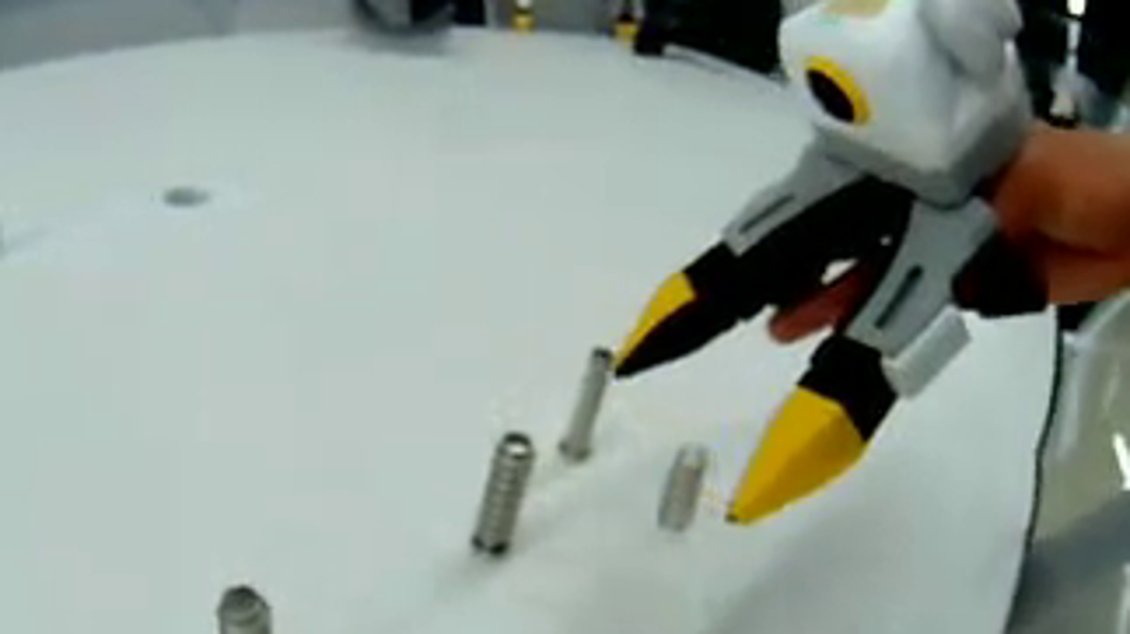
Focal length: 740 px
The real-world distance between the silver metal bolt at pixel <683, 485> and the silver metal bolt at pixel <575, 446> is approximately 56 mm.
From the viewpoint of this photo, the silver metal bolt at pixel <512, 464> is 271 mm away.
